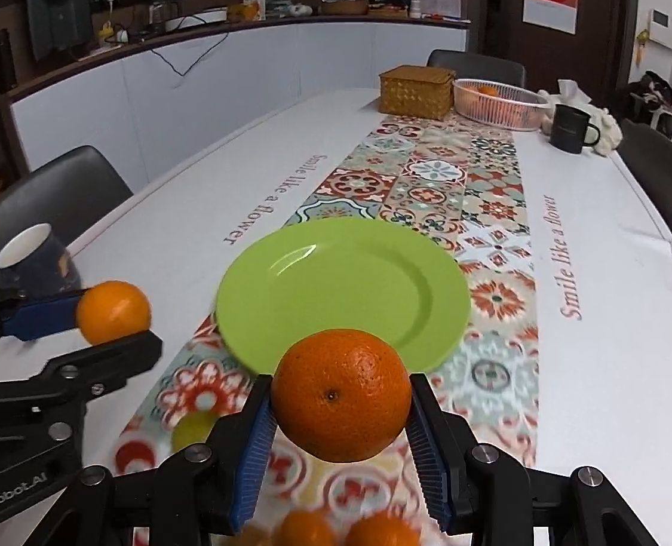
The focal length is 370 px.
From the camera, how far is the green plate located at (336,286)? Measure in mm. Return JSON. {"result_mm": 337}
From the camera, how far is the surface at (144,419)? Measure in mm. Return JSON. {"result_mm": 237}
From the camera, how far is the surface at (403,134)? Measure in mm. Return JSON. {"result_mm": 686}
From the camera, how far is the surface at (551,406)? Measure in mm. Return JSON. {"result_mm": 233}
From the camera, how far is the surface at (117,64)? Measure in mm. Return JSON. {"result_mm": 828}
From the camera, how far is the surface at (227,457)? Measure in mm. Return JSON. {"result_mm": 73}
